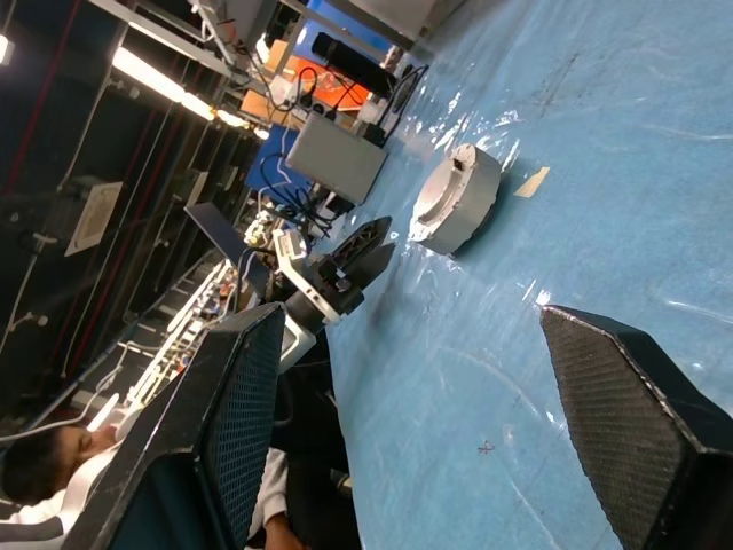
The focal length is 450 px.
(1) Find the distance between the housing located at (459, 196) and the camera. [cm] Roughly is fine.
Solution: 33
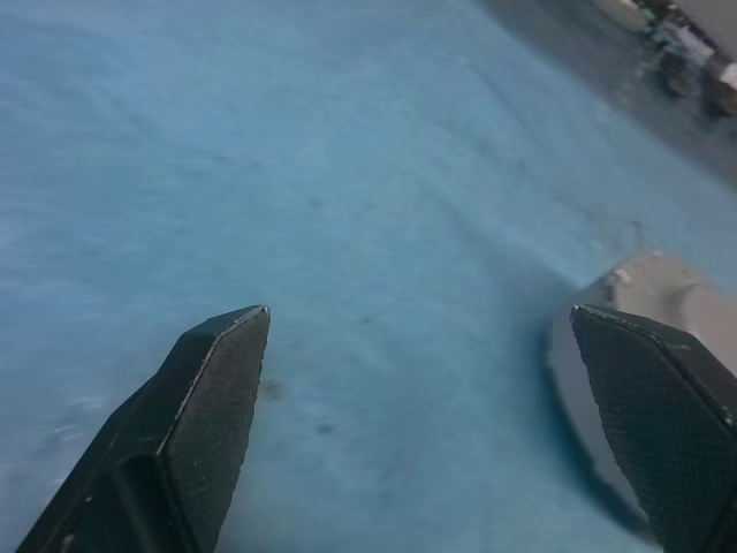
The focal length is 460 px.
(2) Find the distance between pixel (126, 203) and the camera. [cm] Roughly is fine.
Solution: 13
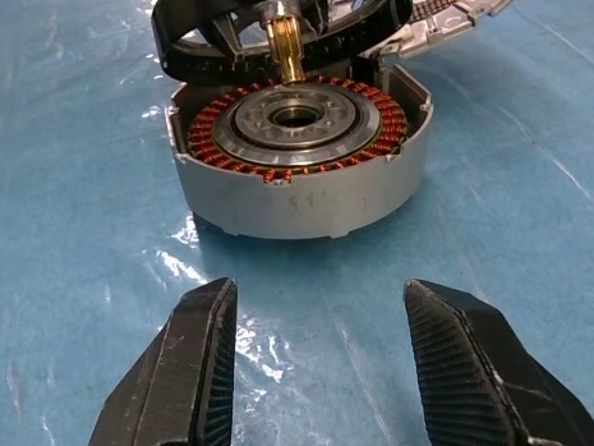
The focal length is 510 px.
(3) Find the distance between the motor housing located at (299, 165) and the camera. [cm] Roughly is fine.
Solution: 16
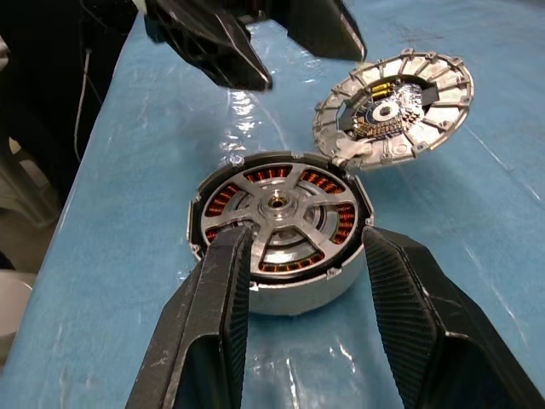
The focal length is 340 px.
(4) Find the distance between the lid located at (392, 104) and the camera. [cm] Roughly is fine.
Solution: 20
